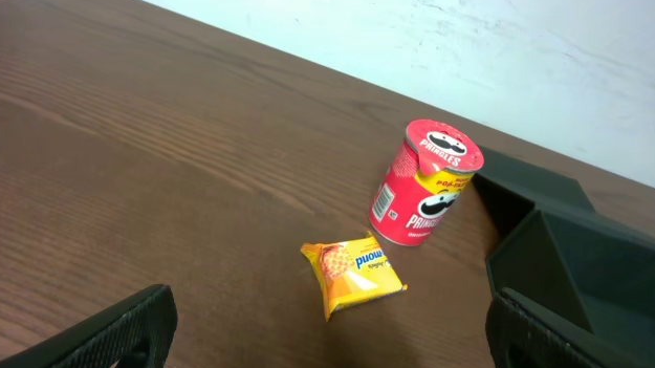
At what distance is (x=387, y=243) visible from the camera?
32.6 centimetres

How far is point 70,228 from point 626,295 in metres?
0.499

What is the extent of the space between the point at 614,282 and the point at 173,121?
48.0cm

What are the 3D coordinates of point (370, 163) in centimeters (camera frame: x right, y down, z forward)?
(5.3, -2.6, 41.9)

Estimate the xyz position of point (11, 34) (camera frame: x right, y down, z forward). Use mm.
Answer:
(-384, -182, 413)

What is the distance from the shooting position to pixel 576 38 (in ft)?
1.652

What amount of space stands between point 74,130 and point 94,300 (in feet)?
0.616

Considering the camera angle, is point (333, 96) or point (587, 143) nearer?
point (333, 96)

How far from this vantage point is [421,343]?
0.260m

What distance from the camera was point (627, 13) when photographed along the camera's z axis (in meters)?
0.474

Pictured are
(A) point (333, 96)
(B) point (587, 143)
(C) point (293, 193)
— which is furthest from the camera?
(B) point (587, 143)

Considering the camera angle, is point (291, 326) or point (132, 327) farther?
point (291, 326)

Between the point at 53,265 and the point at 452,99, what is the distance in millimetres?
584

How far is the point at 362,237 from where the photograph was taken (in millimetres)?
324

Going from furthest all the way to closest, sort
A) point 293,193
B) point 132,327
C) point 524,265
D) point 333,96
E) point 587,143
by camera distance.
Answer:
point 587,143 > point 333,96 > point 293,193 > point 524,265 > point 132,327

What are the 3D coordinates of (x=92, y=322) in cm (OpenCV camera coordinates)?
(-4.8, 2.8, 7.0)

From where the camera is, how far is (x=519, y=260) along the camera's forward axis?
29.9 centimetres

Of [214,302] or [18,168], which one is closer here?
[214,302]

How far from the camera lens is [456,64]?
0.563 meters

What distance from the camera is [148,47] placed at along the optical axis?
0.481 m

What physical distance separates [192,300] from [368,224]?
0.569 ft

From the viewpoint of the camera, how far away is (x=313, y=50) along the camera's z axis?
60.0 cm

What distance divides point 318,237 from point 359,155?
15.0cm
